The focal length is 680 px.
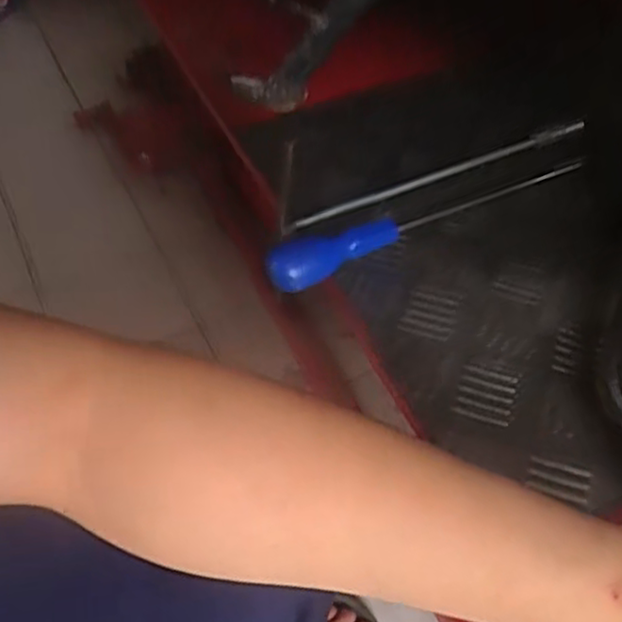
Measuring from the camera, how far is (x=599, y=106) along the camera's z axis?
528 mm

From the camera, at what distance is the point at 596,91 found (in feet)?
1.71

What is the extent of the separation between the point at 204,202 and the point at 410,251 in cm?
69.5

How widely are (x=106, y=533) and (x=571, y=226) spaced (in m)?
0.37

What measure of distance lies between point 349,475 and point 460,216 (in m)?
0.28

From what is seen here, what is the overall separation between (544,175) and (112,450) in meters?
0.39

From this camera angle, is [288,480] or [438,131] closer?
[288,480]

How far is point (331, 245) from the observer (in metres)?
0.44

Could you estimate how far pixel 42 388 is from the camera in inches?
10.24

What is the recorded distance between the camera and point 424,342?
43.0cm

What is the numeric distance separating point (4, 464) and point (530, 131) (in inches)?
17.70

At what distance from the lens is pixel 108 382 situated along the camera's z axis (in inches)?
10.71

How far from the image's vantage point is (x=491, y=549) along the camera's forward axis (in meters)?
0.24

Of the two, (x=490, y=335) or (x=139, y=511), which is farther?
(x=490, y=335)

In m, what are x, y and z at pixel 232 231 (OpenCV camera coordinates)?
(-0.129, -0.132, 1.126)

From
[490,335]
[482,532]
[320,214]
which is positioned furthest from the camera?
[320,214]

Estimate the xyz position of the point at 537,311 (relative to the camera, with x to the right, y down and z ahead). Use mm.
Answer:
(148, 0, 442)

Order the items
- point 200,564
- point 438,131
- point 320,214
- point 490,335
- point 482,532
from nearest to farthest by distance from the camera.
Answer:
1. point 482,532
2. point 200,564
3. point 490,335
4. point 320,214
5. point 438,131

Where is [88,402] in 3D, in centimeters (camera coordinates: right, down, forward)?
(-8.4, 3.5, 26.3)

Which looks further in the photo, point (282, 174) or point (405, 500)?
point (282, 174)

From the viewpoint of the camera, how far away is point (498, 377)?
408mm

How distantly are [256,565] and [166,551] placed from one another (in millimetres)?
37

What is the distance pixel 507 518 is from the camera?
25.1 centimetres
